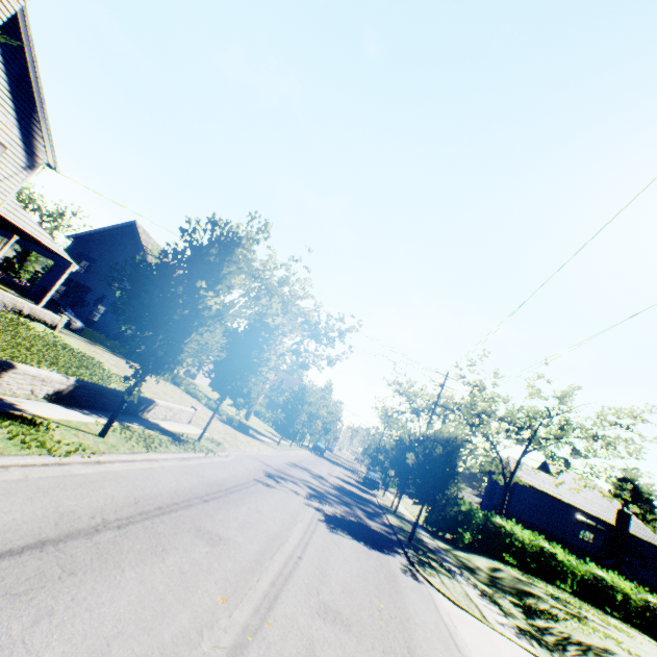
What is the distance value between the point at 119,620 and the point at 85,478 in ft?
12.2

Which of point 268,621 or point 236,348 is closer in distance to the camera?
point 268,621

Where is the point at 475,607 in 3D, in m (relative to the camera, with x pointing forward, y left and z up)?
(10.95, -4.81, -9.15)

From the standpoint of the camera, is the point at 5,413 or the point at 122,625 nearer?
the point at 122,625

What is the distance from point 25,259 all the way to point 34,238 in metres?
56.2

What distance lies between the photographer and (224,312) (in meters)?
9.91

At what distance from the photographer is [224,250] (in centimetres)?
1003

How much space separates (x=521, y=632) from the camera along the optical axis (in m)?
10.8

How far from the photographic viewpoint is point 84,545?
4565mm

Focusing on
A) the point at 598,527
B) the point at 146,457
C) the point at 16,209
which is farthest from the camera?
the point at 598,527

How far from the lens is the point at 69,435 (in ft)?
25.6

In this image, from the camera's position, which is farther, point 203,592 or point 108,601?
point 203,592

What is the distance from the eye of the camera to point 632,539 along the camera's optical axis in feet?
109

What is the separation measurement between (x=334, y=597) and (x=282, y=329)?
10378mm

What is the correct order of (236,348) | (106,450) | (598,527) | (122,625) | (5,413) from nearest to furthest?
(122,625)
(5,413)
(106,450)
(236,348)
(598,527)

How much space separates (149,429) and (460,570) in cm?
1575

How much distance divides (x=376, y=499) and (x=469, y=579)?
594 inches

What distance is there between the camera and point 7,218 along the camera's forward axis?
16275 millimetres

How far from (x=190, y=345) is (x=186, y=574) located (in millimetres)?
5556

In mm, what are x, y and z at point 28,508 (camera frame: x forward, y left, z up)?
(4731, 4262, -2559)

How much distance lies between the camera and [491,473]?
39.6m

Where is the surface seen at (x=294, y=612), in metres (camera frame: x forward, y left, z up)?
(5.51, 0.57, -4.69)

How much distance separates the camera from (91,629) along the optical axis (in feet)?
11.1
